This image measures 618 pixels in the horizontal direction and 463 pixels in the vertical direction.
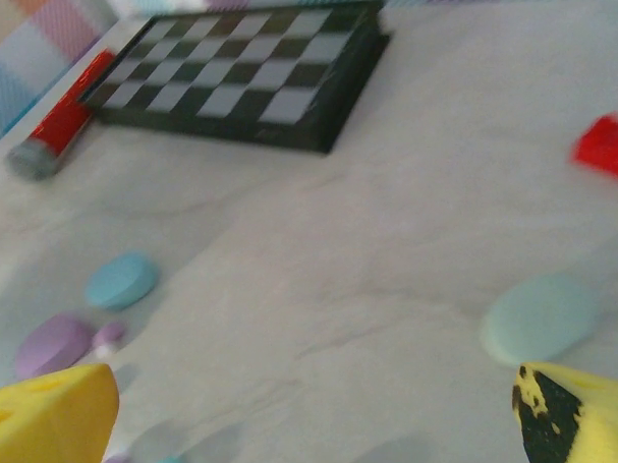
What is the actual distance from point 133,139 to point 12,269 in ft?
0.649

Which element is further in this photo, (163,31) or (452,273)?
(163,31)

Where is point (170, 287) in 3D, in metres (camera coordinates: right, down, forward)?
(-0.120, 0.048, 0.345)

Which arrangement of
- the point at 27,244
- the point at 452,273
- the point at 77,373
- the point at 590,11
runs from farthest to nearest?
1. the point at 27,244
2. the point at 590,11
3. the point at 452,273
4. the point at 77,373

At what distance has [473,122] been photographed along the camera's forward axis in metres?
0.335

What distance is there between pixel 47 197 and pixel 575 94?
564 millimetres

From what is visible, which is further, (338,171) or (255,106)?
(255,106)

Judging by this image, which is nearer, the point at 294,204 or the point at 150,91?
the point at 294,204

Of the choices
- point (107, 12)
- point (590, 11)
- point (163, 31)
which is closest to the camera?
point (590, 11)

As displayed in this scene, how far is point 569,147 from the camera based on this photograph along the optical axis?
29.4cm

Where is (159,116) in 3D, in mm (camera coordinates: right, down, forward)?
(-165, -127, 440)

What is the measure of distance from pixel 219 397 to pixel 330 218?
15.9cm

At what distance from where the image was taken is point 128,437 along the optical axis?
283mm

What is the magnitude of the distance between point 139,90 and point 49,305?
10.22 inches

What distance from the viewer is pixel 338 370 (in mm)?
261

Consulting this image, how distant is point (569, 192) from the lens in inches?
10.83

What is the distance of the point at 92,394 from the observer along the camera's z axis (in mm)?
84

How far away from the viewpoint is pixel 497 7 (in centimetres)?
40.5

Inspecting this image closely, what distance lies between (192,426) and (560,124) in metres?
0.351

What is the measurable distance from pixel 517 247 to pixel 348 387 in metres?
0.145

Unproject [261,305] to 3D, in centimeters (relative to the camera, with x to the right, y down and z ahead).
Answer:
(-3.7, 5.7, 30.7)

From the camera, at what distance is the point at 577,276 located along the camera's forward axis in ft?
0.803

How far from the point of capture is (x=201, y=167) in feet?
1.378
